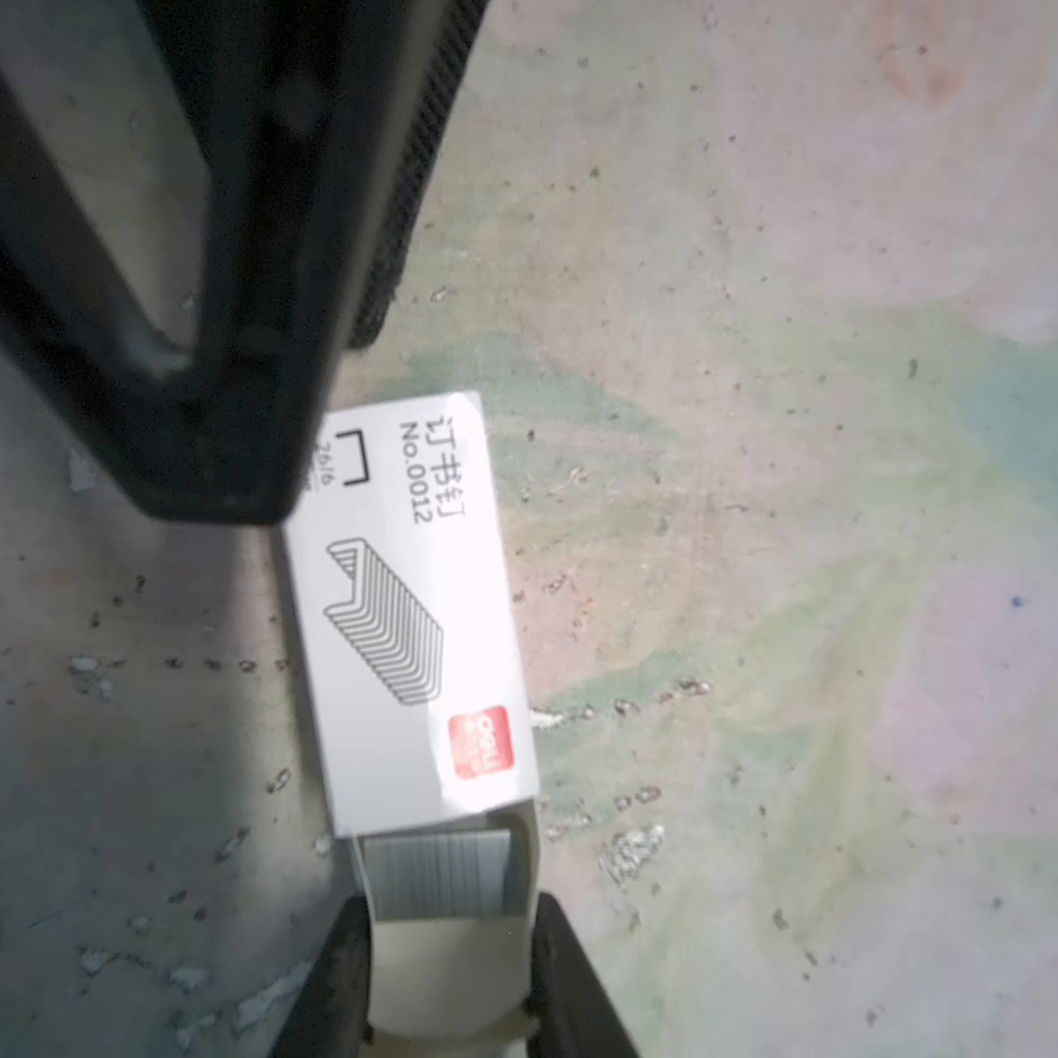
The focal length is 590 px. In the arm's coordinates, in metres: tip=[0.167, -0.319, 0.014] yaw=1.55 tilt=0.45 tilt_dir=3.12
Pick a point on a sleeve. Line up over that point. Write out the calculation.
Sleeve: at (411, 613)
Going straight down, the gripper lands at: (440, 922)
Gap right in the picture ≈ -0.004 m
Gap up in the picture ≈ 0.046 m
Picture right, in the arm's axes = (cos(yaw), sin(yaw)) = (cos(1.55), sin(1.55)) = (0.021, 1.000)
Picture up, in the arm's axes = (-sin(yaw), cos(yaw)) = (-1.000, 0.021)
Move = gap right × picture right + gap up × picture up = -0.004 × (0.021, 1.000) + 0.046 × (-1.000, 0.021) = (-0.046, -0.003) m
Goal = tip + move = (0.167, -0.319) + (-0.046, -0.003) = (0.121, -0.322) m
Distance to move = √((-0.046)² + (-0.003)²) = 0.046 m
Lined up to begin with (within 0.02 m)? 0.046 ≥ 0.02, so no
